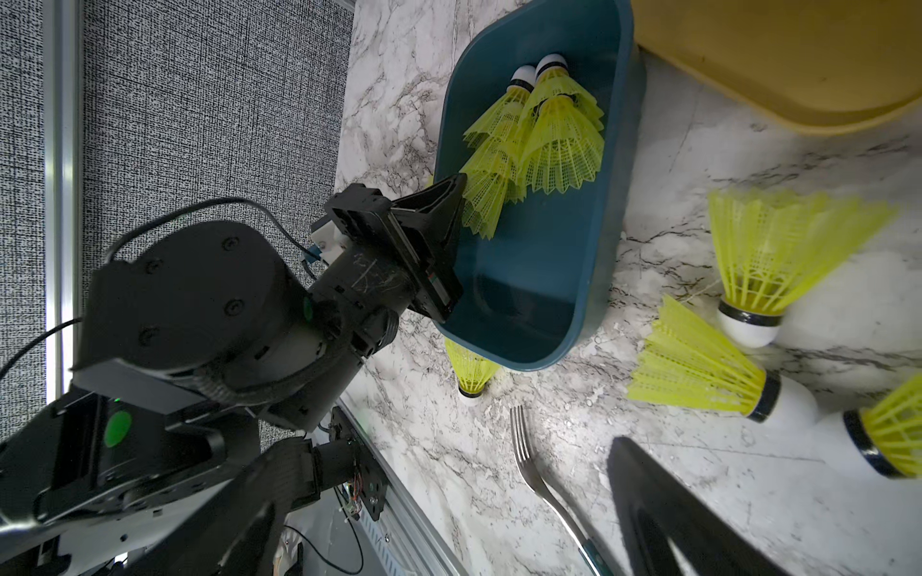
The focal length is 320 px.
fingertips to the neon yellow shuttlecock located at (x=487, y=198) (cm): 20.9
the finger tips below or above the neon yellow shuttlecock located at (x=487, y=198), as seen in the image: below
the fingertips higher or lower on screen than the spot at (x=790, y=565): higher
